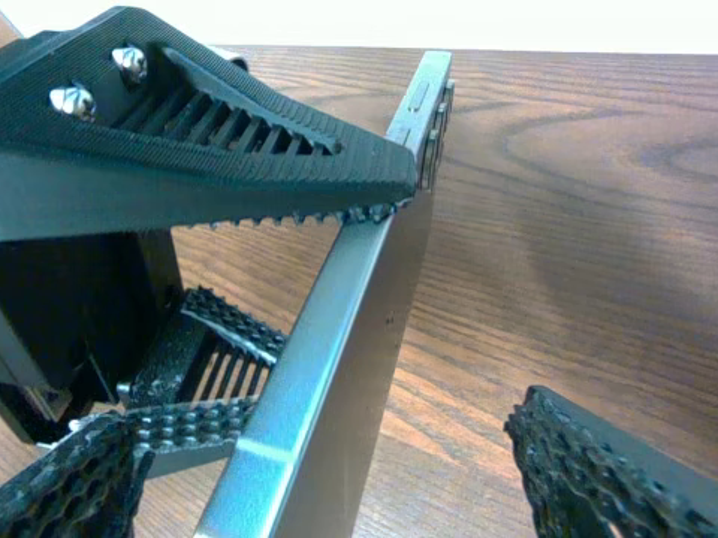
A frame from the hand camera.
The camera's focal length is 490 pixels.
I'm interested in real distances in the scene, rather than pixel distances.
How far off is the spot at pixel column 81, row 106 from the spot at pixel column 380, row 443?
about 276mm
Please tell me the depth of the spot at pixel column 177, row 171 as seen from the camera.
about 71mm
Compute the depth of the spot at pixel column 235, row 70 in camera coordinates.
about 99mm
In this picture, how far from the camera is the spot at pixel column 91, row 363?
about 125mm
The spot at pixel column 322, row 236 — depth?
about 398mm
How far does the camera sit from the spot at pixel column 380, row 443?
about 308mm
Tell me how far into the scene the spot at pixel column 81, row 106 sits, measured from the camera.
about 76mm
